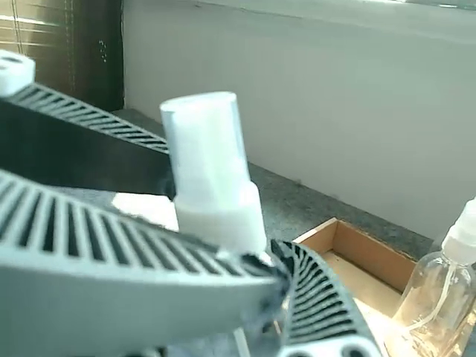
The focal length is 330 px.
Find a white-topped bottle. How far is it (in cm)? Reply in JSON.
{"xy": [217, 202], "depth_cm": 8.2}
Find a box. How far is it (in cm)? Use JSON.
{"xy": [374, 271], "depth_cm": 35.6}
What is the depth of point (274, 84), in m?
0.52
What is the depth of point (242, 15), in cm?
50.6
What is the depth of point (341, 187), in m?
0.50
